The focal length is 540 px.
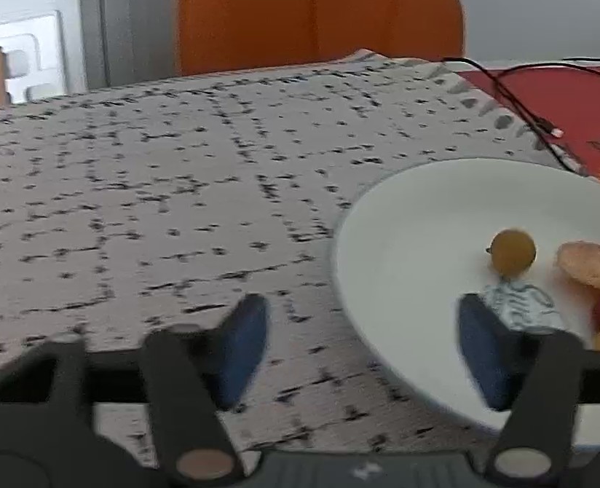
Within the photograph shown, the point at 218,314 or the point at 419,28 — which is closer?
the point at 218,314

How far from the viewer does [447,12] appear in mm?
785

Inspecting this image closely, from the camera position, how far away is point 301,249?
0.308 meters

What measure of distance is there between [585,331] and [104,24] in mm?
1621

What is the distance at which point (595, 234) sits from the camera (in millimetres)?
292

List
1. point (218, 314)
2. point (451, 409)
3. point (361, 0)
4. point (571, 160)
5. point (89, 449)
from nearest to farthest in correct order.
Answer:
point (89, 449)
point (451, 409)
point (218, 314)
point (571, 160)
point (361, 0)

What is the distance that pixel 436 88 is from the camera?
490mm

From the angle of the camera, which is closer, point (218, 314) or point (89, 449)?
point (89, 449)

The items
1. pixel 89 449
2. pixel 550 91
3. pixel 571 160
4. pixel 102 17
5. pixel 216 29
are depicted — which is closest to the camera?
pixel 89 449

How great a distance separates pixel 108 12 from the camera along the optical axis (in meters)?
1.480

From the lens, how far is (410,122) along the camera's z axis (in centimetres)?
43.8

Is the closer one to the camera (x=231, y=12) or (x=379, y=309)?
(x=379, y=309)

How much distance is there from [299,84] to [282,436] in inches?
14.20

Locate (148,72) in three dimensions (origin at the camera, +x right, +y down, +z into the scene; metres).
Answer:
(-0.499, -0.535, 1.636)

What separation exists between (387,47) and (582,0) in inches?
16.58

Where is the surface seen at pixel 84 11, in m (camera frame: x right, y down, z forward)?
(-0.675, -0.678, 1.447)

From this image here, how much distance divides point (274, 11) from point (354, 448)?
661 millimetres

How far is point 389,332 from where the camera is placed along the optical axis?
0.231 meters

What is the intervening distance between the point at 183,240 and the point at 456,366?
16.4cm

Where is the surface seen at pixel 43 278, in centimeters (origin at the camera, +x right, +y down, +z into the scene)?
(-14.1, 2.2, 27.3)

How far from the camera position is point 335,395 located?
23.1 cm

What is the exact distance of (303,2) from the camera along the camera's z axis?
75.6 centimetres

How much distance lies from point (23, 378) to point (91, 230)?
235 millimetres
